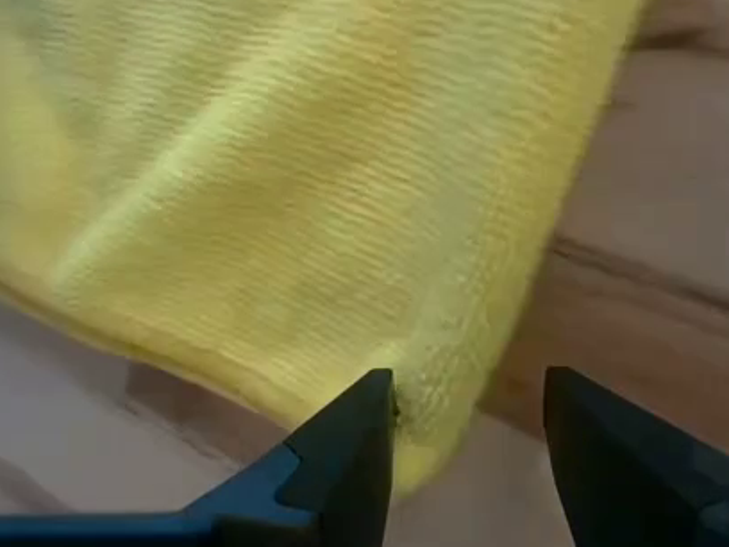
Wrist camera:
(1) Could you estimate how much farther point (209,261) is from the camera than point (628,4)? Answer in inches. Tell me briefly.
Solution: That's about 1.4 in.
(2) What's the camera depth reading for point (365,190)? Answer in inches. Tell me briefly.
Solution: About 4.6 in from the camera.
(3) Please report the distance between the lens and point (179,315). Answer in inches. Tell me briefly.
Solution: Depth: 5.5 in.
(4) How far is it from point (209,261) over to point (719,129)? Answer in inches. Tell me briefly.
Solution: The distance is about 4.2 in.
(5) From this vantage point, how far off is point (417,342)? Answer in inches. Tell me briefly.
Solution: Close to 4.4 in.
